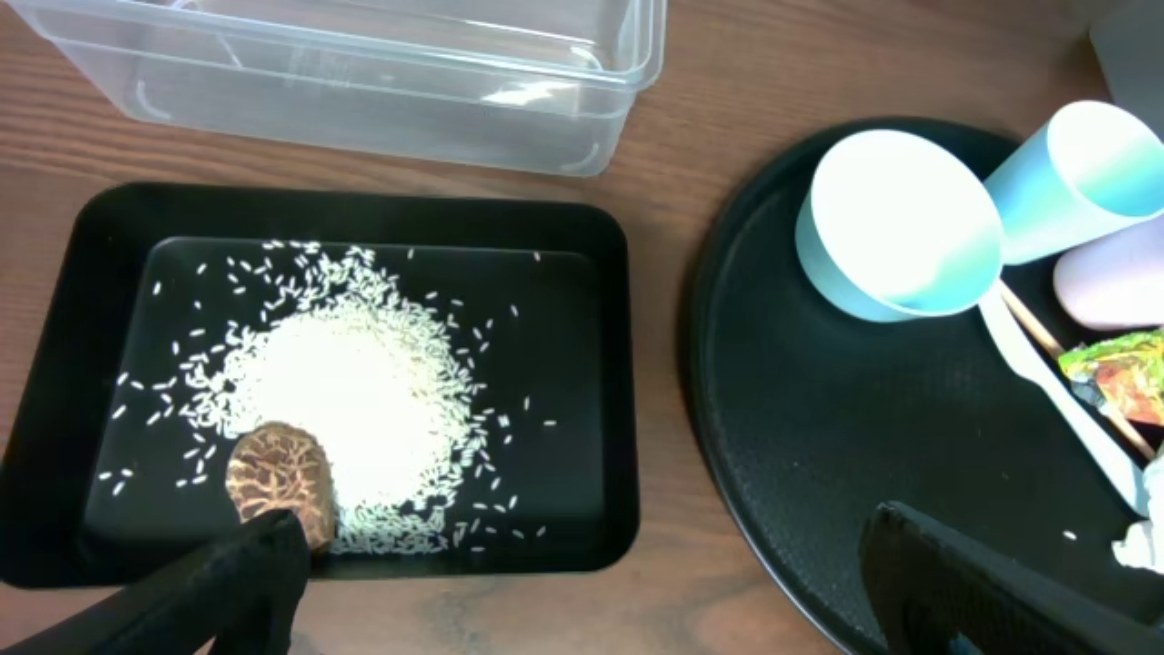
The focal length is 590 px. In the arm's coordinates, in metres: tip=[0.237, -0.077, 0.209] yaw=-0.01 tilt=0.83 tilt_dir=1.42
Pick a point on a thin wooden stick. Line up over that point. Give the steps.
Thin wooden stick: at (1024, 315)
Where the gripper would land: (515, 545)
Gap right in the image ≈ 0.316 m
Gap up in the image ≈ 0.140 m
Image right, in the arm's axes = (cos(yaw), sin(yaw)) = (cos(-0.01), sin(-0.01)) = (1.000, -0.010)
Image up, in the arm's axes = (-sin(yaw), cos(yaw)) = (0.010, 1.000)
Move = gap right · image right + gap up · image up = 0.316 · (1.000, -0.010) + 0.140 · (0.010, 1.000) = (0.317, 0.137) m
New position = tip + move = (0.237, -0.077) + (0.317, 0.137) = (0.554, 0.060) m
Distance to move = √(0.317² + 0.137²) = 0.345 m
Lined up to begin with (within 0.02 m)? 0.345 ≥ 0.02, so no
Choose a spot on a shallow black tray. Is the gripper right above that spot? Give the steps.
Shallow black tray: at (86, 537)
Where the gripper would land: (515, 545)
Gap right in the image ≈ -0.197 m
Gap up in the image ≈ 0.000 m
Image right, in the arm's axes = (cos(yaw), sin(yaw)) = (cos(-0.01), sin(-0.01)) = (1.000, -0.010)
Image up, in the arm's axes = (-sin(yaw), cos(yaw)) = (0.010, 1.000)
Move = gap right · image right + gap up · image up = -0.197 · (1.000, -0.010) + 0.000 · (0.010, 1.000) = (-0.197, 0.002) m
New position = tip + move = (0.237, -0.077) + (-0.197, 0.002) = (0.040, -0.075) m
Distance to move = √((-0.197)² + 0.002²) = 0.197 m
Lined up (within 0.02 m)? 0.197 ≥ 0.02, so no
